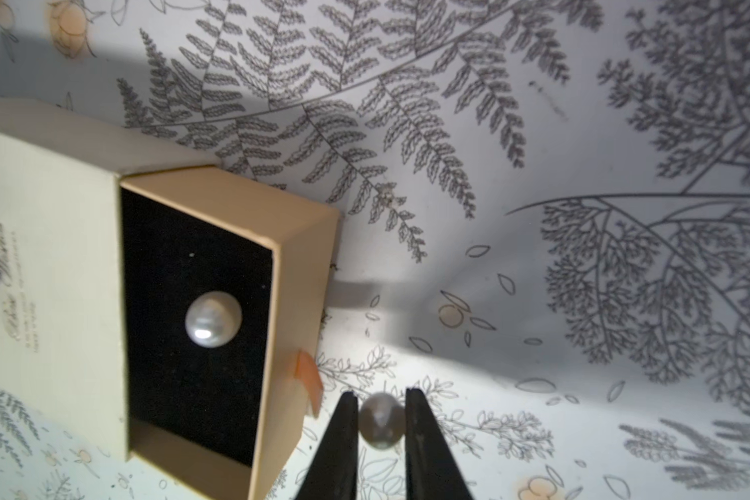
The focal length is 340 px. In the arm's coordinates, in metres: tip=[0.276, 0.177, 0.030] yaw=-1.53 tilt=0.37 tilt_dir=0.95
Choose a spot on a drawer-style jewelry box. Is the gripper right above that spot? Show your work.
Drawer-style jewelry box: at (107, 217)
Where the gripper would land: (379, 410)
Error right in the picture ≈ -0.066 m
Error up in the picture ≈ 0.051 m
Picture right, in the arm's axes = (cos(yaw), sin(yaw)) = (cos(-1.53), sin(-1.53)) = (0.041, -0.999)
Picture up, in the arm's axes = (-sin(yaw), cos(yaw)) = (0.999, 0.041)
Move = error right × picture right + error up × picture up = -0.066 × (0.041, -0.999) + 0.051 × (0.999, 0.041) = (0.048, 0.068) m
Goal = tip + move = (0.276, 0.177) + (0.048, 0.068) = (0.324, 0.245) m
Length of the move = √(0.048² + 0.068²) = 0.083 m
Lined up (within 0.02 m)? 0.083 ≥ 0.02, so no
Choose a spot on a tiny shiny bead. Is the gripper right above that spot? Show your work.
Tiny shiny bead: at (214, 313)
Where the gripper would land: (379, 410)
Error right in the picture ≈ -0.041 m
Error up in the picture ≈ 0.028 m
Picture right, in the arm's axes = (cos(yaw), sin(yaw)) = (cos(-1.53), sin(-1.53)) = (0.041, -0.999)
Picture up, in the arm's axes = (-sin(yaw), cos(yaw)) = (0.999, 0.041)
Move = error right × picture right + error up × picture up = -0.041 × (0.041, -0.999) + 0.028 × (0.999, 0.041) = (0.026, 0.042) m
Goal = tip + move = (0.276, 0.177) + (0.026, 0.042) = (0.302, 0.219) m
Length of the move = √(0.026² + 0.042²) = 0.049 m
Lined up (within 0.02 m)? 0.049 ≥ 0.02, so no
